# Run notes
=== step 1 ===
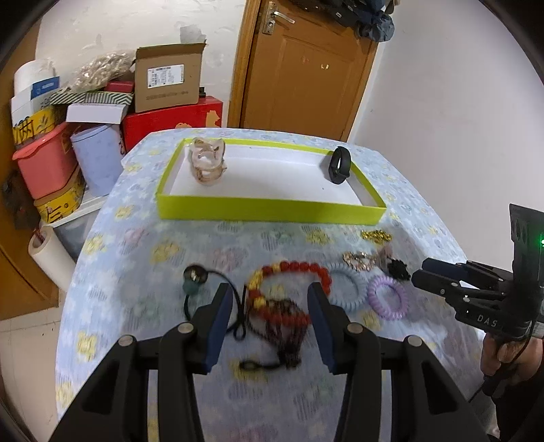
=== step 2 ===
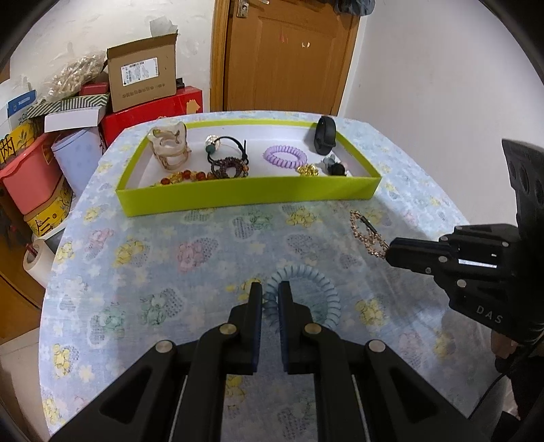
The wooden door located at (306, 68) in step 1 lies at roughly 82.3cm from the camera.
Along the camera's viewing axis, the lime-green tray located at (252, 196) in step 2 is 19.1cm out.
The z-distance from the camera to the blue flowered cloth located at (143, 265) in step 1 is 16.4cm.
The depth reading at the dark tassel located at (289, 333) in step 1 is 14.4cm.
